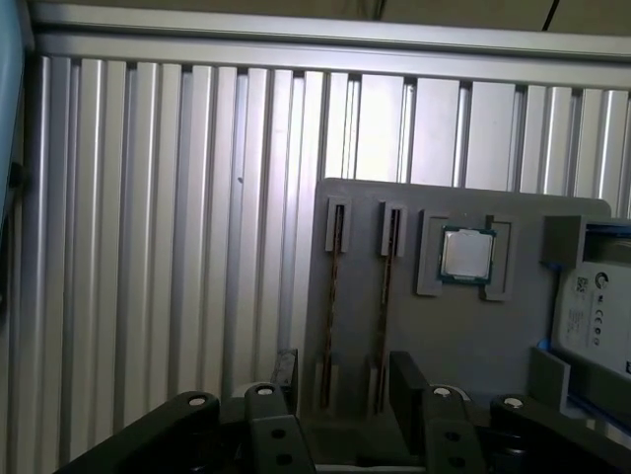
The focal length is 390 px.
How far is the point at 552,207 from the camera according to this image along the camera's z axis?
0.27 metres

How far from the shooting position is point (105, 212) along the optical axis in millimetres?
274

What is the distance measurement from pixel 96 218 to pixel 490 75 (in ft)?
0.96

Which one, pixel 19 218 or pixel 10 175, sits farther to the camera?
pixel 19 218

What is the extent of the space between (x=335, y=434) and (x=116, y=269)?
0.641ft

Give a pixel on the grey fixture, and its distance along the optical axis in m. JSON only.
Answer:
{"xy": [464, 341], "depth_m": 0.270}

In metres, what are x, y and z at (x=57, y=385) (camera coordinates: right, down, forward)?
(-0.189, 0.106, 0.282)

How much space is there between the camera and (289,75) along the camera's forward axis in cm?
27.0

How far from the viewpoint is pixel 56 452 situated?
28.4 cm

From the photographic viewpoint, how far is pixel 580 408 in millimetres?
236

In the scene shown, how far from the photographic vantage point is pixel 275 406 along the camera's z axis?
9.7 cm

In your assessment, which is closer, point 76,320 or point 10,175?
point 10,175

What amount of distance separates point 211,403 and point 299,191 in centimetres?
19.0

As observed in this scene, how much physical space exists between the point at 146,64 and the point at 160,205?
3.89 inches

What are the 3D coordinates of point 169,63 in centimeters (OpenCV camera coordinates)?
(-10.3, -12.4, 27.1)

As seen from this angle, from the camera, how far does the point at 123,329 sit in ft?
0.92

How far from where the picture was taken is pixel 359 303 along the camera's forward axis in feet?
0.89
